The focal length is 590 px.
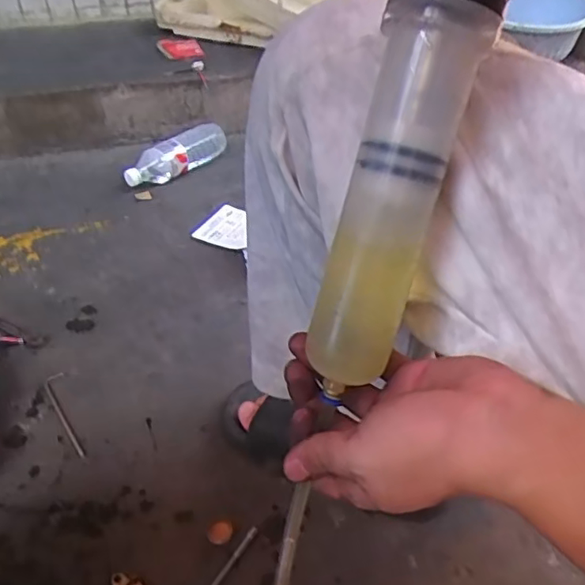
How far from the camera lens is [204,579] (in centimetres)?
59.9

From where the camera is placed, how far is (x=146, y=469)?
2.260 ft

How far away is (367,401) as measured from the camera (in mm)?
340

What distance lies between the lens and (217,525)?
638 millimetres

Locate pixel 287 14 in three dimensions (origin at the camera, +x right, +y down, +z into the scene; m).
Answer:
(-0.011, -0.621, 1.313)

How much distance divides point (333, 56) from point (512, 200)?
0.412 feet

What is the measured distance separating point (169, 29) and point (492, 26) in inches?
50.04

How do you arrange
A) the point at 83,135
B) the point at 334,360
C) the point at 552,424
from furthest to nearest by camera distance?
the point at 83,135, the point at 334,360, the point at 552,424

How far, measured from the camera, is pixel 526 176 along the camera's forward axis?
299 mm

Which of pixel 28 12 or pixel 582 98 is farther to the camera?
pixel 28 12

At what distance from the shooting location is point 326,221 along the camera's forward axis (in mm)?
354

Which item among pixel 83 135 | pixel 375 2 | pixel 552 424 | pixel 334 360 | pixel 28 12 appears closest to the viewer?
pixel 552 424

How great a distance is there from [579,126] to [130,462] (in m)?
0.592

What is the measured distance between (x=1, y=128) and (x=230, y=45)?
1.689 ft

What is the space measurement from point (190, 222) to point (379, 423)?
850mm

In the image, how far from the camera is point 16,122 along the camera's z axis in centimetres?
116.9

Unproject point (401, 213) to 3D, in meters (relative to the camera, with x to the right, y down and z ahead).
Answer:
(0.054, -0.039, 0.290)

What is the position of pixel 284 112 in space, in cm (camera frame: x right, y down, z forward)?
(-0.5, -10.8, 35.3)

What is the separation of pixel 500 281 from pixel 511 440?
8.7cm

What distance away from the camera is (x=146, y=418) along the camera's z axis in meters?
0.743

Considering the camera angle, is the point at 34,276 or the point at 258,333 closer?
the point at 258,333

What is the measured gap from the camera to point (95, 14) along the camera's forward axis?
4.680 ft

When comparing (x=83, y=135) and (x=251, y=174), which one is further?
(x=83, y=135)
